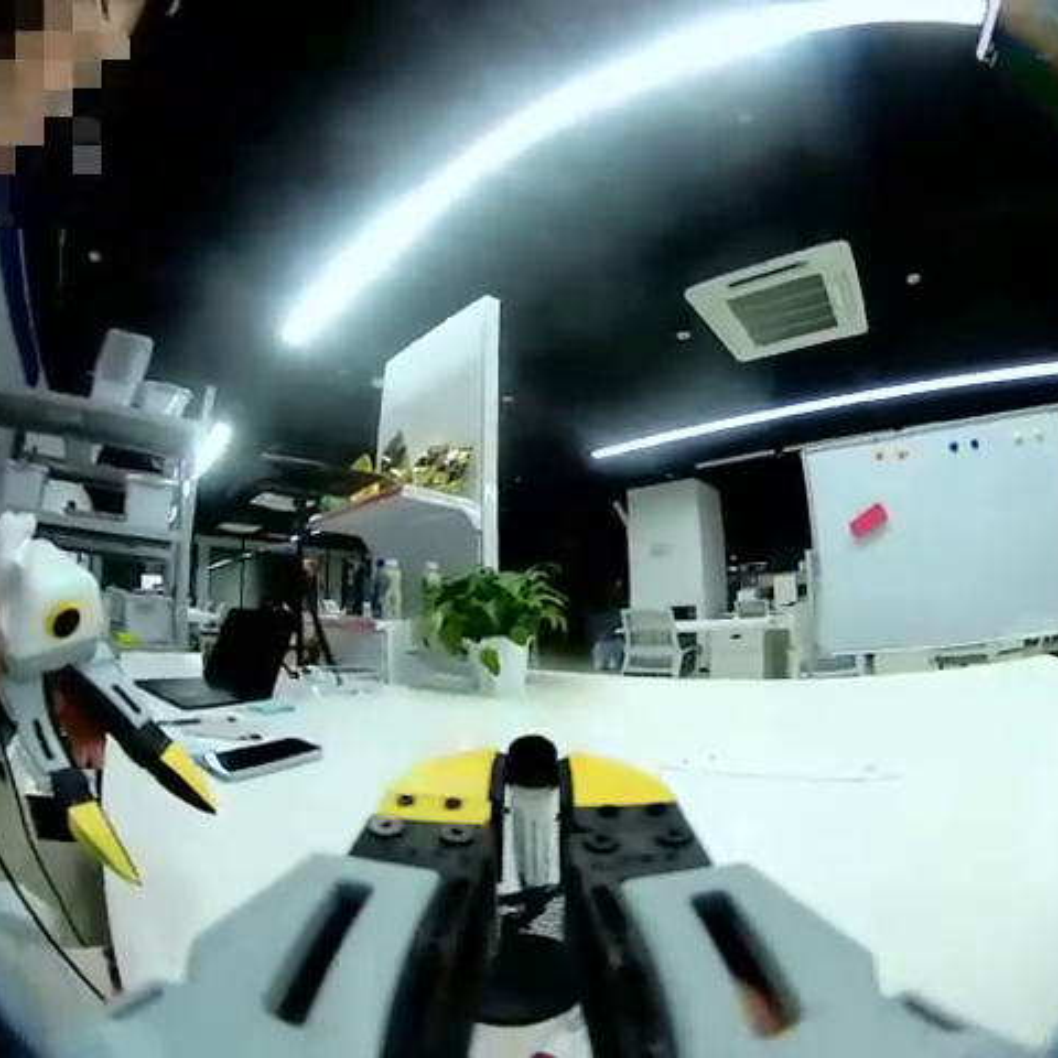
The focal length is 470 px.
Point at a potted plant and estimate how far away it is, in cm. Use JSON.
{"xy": [499, 620], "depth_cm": 103.2}
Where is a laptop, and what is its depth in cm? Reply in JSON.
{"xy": [243, 655], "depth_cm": 90.2}
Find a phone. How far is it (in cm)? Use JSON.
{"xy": [261, 759], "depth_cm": 44.3}
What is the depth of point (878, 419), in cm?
392.5
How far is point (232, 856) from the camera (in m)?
0.24
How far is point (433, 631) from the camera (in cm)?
115.4
